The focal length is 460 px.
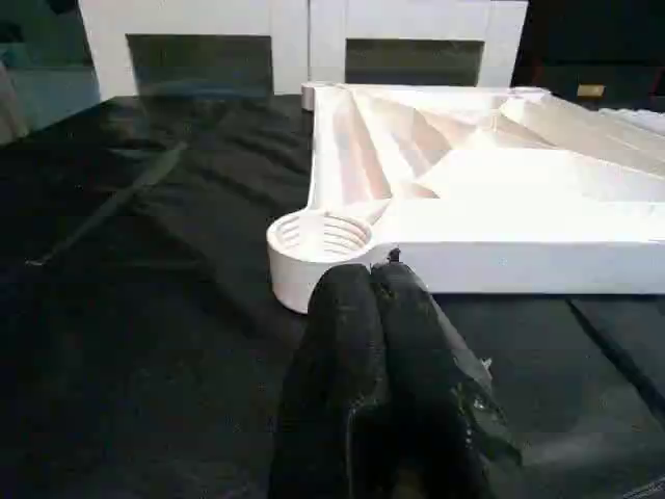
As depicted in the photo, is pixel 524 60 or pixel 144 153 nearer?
pixel 144 153

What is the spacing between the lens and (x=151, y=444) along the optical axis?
0.575 feet

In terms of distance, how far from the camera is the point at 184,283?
27.2 cm

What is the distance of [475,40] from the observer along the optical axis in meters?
0.80

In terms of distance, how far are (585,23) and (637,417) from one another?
3.081ft

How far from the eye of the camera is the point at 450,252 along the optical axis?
9.77 inches

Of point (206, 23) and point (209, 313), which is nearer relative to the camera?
point (209, 313)

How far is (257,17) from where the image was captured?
0.75m

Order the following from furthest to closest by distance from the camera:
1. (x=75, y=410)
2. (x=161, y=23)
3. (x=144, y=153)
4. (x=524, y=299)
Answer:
(x=161, y=23) → (x=144, y=153) → (x=524, y=299) → (x=75, y=410)

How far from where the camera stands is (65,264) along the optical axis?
11.36 inches

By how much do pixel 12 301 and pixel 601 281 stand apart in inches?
13.10

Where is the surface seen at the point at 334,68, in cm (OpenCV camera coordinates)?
(-0.7, -29.0, 80.2)

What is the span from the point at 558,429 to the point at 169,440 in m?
0.16

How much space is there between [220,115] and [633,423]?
595mm

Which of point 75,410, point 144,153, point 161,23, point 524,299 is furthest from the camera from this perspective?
point 161,23

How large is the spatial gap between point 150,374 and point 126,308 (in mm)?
58

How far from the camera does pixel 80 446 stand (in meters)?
0.17

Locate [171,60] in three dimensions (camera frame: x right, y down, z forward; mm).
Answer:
(-283, -293, 777)

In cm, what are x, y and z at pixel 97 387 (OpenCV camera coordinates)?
(-10.5, 6.8, 20.0)

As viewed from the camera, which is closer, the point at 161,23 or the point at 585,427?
the point at 585,427

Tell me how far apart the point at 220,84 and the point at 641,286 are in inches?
28.18

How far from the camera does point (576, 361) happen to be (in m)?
0.22

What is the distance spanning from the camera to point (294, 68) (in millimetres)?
793
